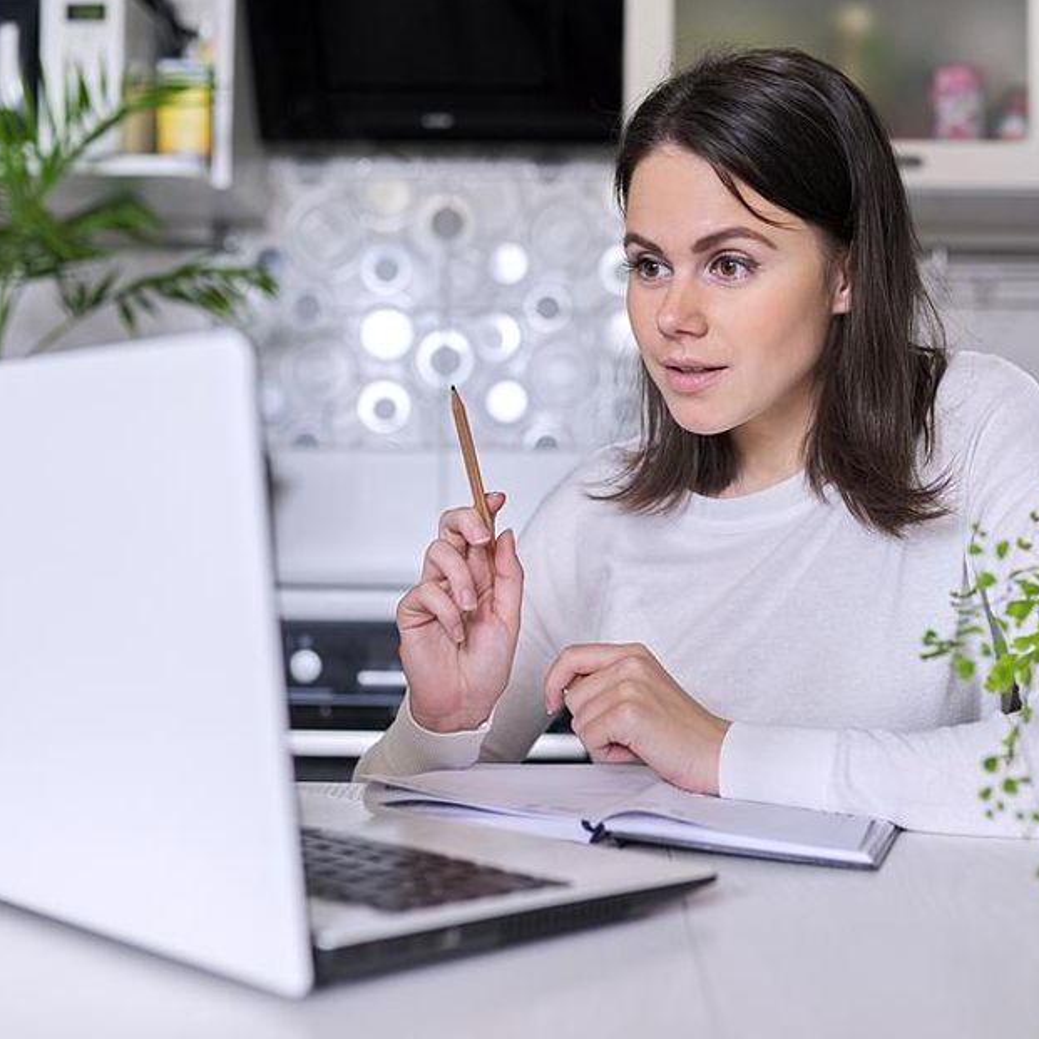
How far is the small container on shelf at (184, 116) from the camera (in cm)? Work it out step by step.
Endpoints: (184, 59), (184, 157)
Real size ≈ 15.1 cm
Size in pixels = 157 - 59 = 98 px
Focal length ≈ 1670 px
Depth = focal length × real size / size in pixels = 1670 × 15.1 / 98 = 257.3 cm
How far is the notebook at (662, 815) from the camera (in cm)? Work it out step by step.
Endpoints: (367, 782), (897, 832)
Real size ≈ 31.4 cm
Size in pixels = √((897 - 367)² + (832 - 782)²) = 532 px
Depth = focal length × real size / size in pixels = 1670 × 31.4 / 532 = 98.6 cm
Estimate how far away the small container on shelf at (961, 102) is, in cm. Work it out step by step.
Endpoints: (958, 63), (958, 141)
Real size ≈ 12.0 cm
Size in pixels = 141 - 63 = 78 px
Depth = focal length × real size / size in pixels = 1670 × 12.0 / 78 = 256.9 cm
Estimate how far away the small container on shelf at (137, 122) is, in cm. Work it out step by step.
Endpoints: (136, 67), (135, 154)
Real size ≈ 13.3 cm
Size in pixels = √((136 - 135)² + (154 - 67)²) = 87 px
Depth = focal length × real size / size in pixels = 1670 × 13.3 / 87 = 255.3 cm
